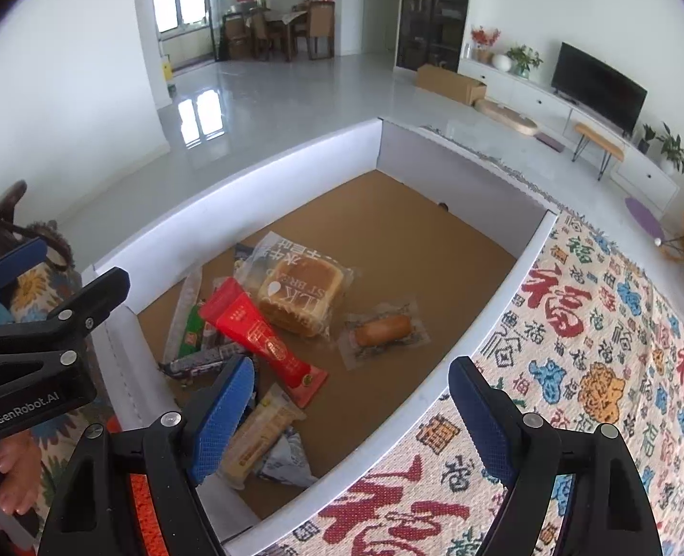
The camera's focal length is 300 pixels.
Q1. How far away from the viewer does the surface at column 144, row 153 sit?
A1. 59.8 inches.

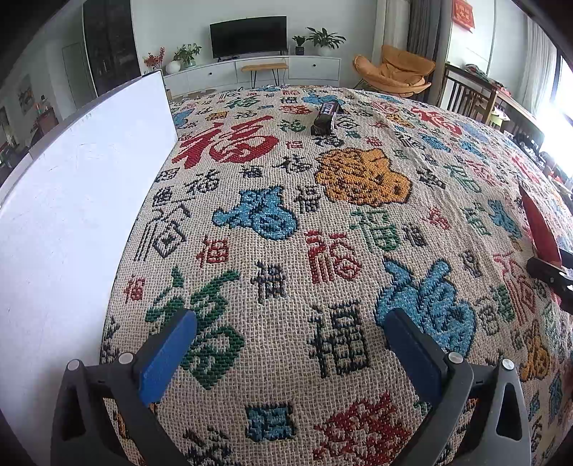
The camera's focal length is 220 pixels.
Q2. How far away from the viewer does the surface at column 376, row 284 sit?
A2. 4.7 inches.

